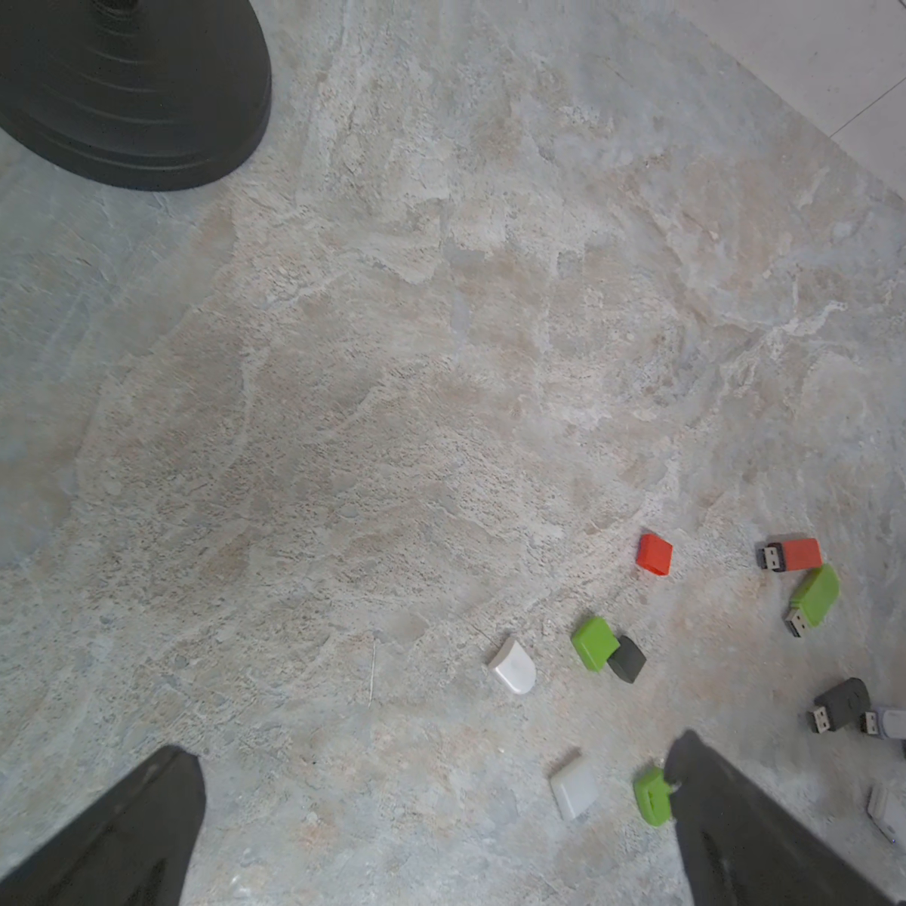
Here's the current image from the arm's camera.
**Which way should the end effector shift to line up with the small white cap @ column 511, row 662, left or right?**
Right

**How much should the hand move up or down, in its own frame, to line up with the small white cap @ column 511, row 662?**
3.0 inches down

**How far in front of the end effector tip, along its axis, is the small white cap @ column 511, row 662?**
3.8 inches

